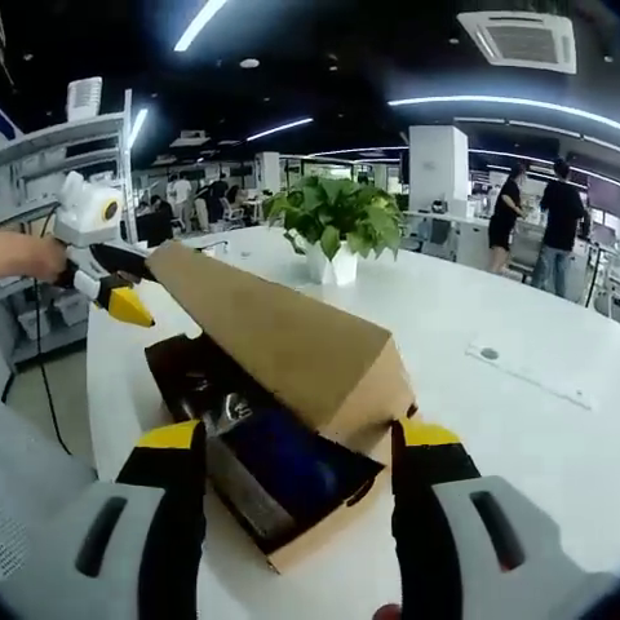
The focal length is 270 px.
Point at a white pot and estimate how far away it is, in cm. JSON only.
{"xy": [339, 271], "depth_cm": 72.4}
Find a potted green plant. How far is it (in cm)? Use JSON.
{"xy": [344, 220], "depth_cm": 62.8}
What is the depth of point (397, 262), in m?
0.946
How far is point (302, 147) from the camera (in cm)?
581.5
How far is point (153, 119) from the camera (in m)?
3.627
